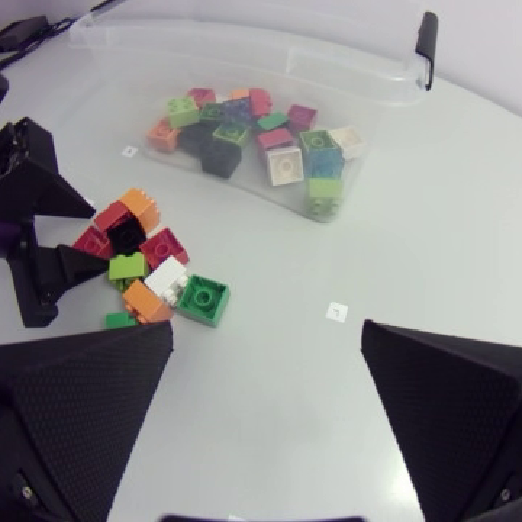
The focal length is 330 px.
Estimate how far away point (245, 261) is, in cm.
29.0
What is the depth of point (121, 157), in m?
0.36
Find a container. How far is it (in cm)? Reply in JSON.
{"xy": [337, 58], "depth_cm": 14.9}
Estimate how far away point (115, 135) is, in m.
0.38
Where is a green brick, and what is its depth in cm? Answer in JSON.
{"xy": [202, 303], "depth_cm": 24.6}
